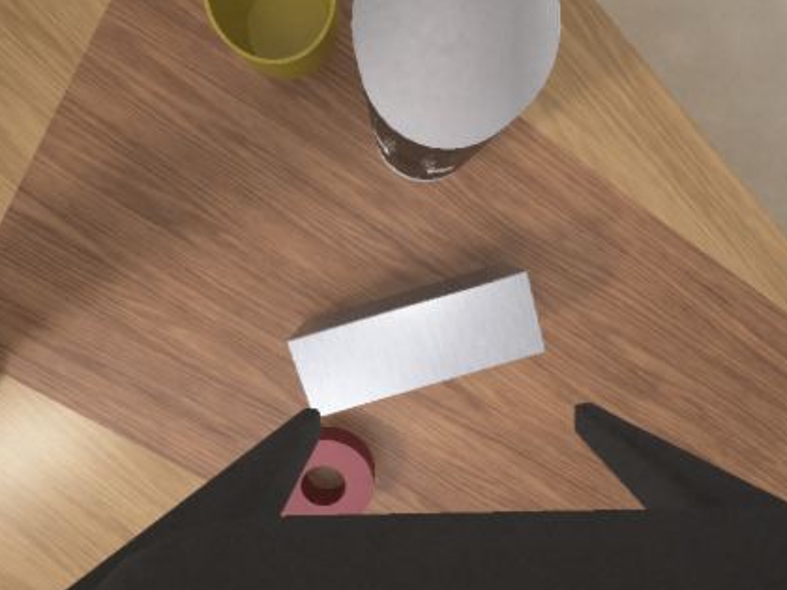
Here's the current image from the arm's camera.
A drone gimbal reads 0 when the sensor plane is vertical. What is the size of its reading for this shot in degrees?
80
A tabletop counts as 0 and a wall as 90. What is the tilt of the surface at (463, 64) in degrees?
63
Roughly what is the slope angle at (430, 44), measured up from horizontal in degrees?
63
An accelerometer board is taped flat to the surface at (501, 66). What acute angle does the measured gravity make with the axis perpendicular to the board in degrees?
63
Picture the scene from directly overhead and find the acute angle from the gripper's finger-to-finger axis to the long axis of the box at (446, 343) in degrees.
15
